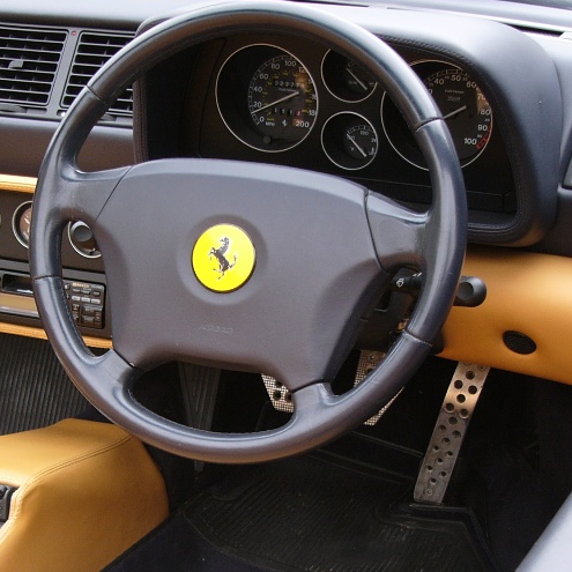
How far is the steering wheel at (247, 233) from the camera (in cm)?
141.1
